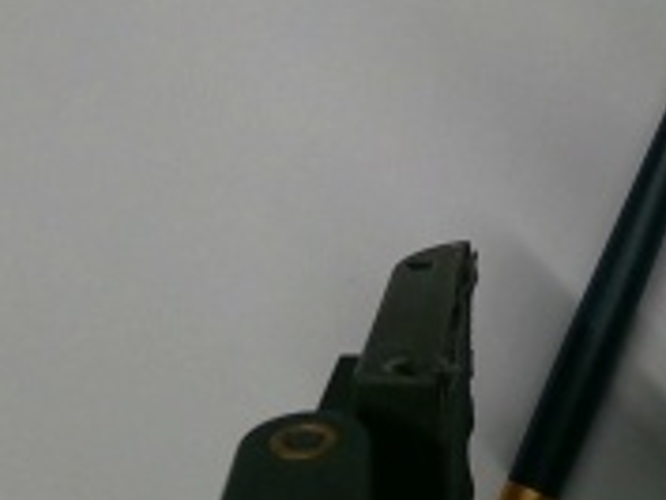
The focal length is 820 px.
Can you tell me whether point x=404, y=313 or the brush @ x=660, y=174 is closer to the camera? point x=404, y=313
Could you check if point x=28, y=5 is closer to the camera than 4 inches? No
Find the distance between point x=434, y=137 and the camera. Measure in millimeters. 136
